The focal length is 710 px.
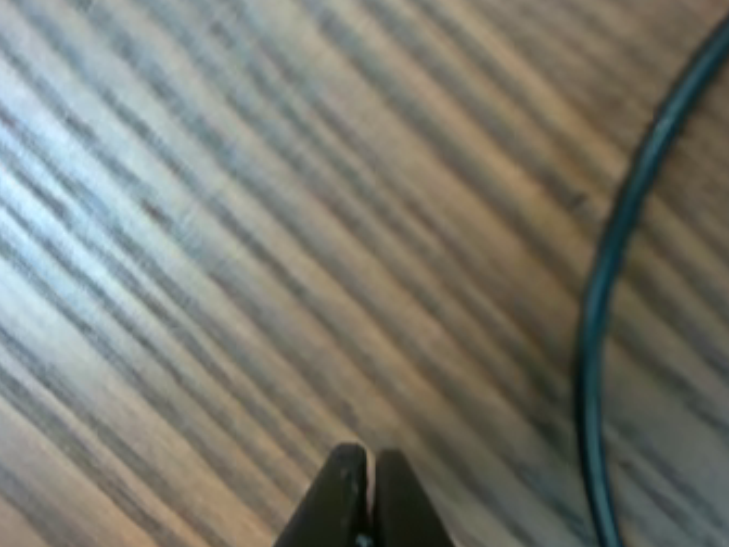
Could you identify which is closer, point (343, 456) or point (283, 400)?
point (343, 456)

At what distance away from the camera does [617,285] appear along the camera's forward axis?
9.8 cm

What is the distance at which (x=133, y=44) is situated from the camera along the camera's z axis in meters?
0.10

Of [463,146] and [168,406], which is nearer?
[463,146]

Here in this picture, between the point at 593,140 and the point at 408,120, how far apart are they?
25 mm

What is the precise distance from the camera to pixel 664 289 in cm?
9.7

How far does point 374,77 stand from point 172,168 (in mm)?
33

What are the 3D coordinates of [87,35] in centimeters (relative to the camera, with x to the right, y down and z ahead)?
(-4.0, -3.5, 10.1)

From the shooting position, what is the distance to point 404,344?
0.11 metres

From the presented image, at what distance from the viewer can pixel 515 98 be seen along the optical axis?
0.09m

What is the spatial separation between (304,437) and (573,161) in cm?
5.9

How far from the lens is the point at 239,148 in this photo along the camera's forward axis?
4.03 inches

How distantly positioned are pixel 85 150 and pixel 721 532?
11.2 centimetres

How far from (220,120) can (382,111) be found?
0.94 inches

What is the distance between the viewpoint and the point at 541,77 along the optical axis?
9.2 centimetres

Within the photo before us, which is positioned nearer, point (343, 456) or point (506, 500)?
point (343, 456)

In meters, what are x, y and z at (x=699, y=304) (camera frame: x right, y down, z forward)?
(0.047, 0.004, 0.097)

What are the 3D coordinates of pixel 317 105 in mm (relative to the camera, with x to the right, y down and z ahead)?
(-7, -24, 98)

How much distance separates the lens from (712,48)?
0.09 meters

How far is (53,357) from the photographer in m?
0.12

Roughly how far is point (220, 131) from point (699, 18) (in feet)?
0.22
